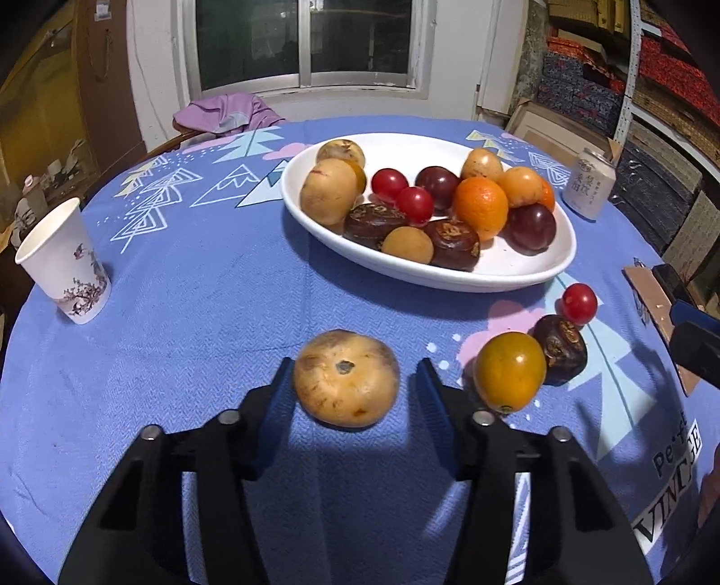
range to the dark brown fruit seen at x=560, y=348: 0.12m.
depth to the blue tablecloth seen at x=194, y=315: 0.15m.
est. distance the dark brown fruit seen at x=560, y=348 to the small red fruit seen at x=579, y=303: 0.05m.
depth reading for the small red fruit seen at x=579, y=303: 0.14m.
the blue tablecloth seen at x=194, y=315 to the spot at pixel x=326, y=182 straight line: 0.12m.
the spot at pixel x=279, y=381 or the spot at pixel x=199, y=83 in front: The spot at pixel x=279, y=381.
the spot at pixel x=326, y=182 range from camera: 0.16m.
